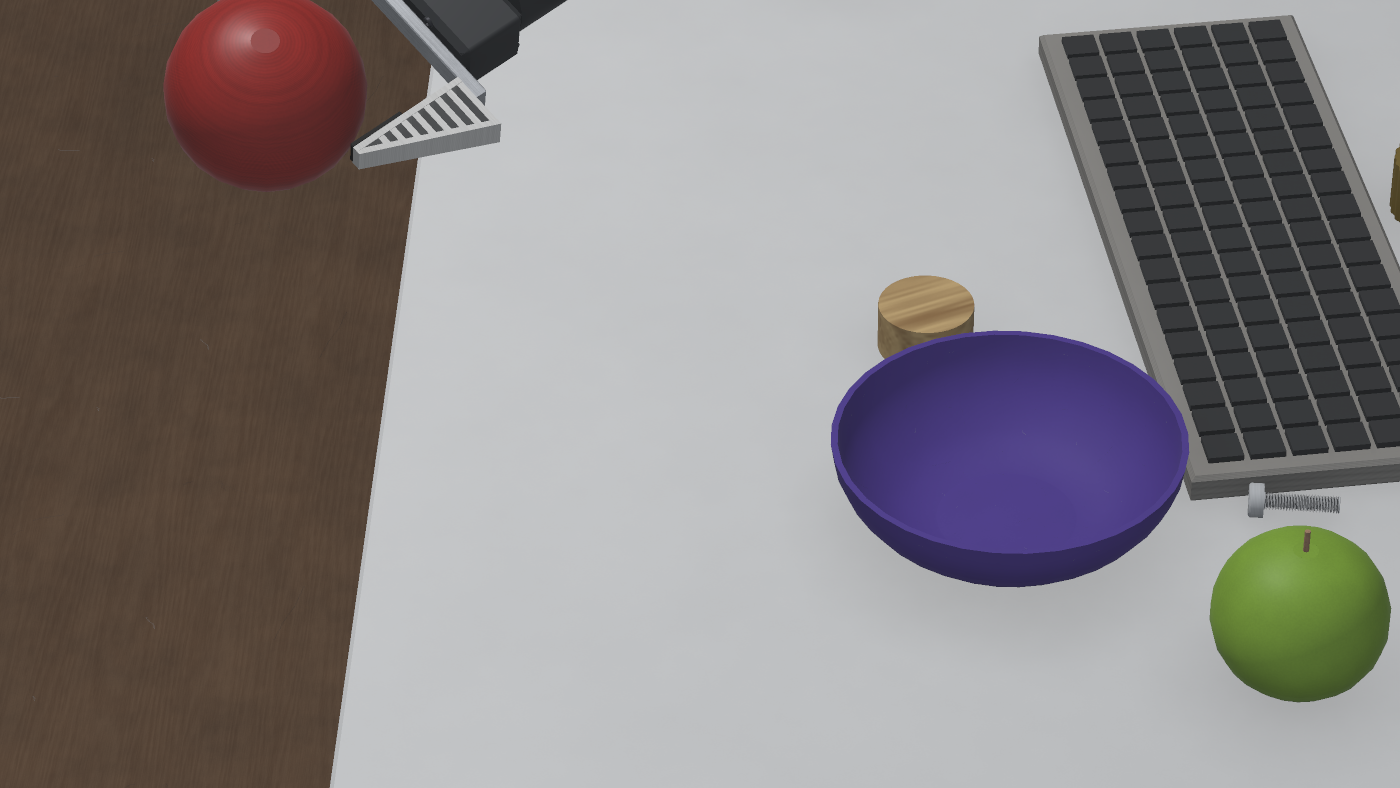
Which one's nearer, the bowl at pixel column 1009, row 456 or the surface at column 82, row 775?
The bowl at pixel column 1009, row 456
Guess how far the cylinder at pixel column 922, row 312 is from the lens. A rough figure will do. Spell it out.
Seven feet
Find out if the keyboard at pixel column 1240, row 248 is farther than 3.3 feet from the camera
Yes
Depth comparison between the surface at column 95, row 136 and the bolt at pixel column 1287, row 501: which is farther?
The surface at column 95, row 136
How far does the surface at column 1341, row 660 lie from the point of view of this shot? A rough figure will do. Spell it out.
Six feet
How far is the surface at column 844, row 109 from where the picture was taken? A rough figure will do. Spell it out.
Seven feet
